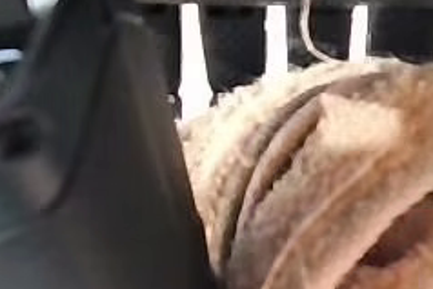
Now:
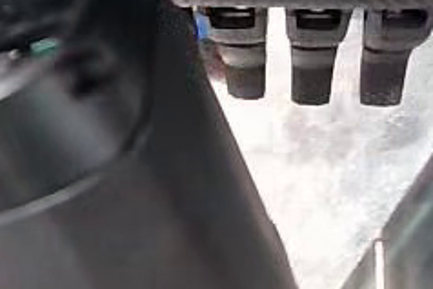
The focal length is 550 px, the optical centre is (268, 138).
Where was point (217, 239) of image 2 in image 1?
on the gripper
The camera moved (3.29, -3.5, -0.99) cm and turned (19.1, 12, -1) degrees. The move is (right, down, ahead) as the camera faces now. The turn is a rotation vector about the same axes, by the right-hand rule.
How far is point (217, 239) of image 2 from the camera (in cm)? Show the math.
Match in image 1: it moves with the camera, so can't triangulate
Estimated depth ~ 6.8 cm
